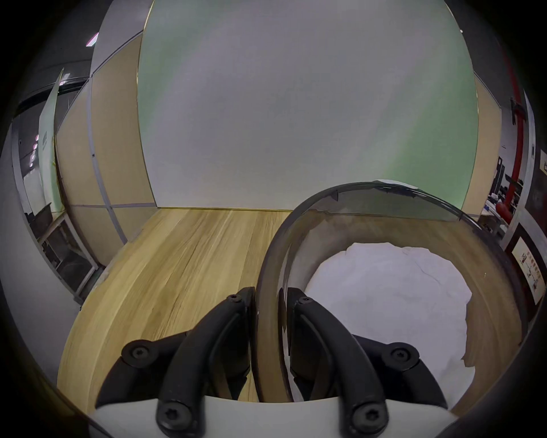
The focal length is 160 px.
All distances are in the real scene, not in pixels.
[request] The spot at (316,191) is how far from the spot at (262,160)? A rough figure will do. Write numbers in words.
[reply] sixteen centimetres
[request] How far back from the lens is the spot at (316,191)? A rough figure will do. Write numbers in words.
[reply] forty centimetres
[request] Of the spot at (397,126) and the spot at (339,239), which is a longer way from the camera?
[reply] the spot at (397,126)
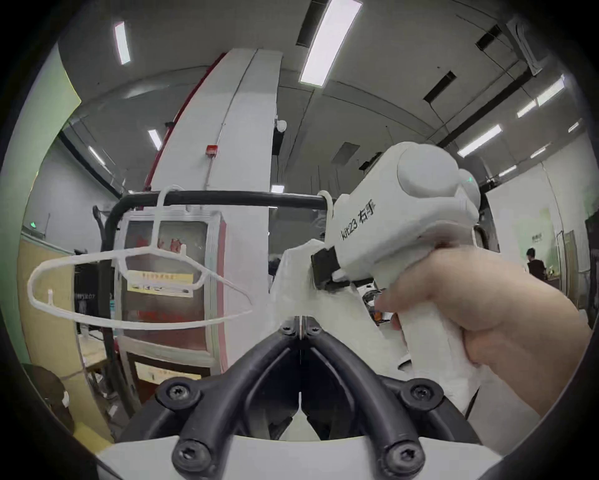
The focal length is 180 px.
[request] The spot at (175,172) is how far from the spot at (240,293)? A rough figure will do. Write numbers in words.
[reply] one hundred eight centimetres
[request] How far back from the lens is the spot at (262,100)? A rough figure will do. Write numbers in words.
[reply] one hundred fifty-five centimetres
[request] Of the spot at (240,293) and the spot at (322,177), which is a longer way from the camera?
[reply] the spot at (322,177)
